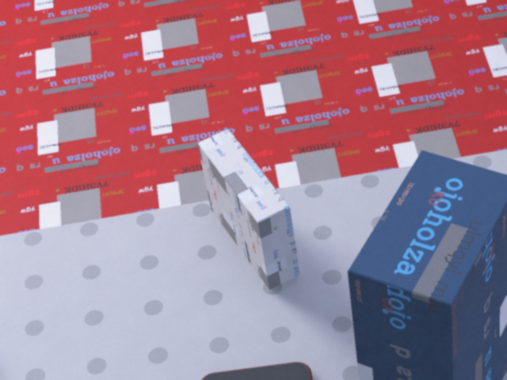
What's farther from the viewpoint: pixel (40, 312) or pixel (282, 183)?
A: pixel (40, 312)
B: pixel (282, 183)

B

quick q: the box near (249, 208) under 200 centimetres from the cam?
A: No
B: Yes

B

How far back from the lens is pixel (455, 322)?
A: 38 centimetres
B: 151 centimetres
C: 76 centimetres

C

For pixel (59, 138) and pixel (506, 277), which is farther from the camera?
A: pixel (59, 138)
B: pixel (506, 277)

A

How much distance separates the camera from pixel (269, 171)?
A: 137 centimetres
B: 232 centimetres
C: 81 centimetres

B

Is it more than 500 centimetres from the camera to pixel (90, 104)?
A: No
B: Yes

A

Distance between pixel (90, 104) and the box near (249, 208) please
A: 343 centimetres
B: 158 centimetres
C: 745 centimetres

B

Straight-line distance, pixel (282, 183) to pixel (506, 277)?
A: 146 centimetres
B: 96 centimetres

A

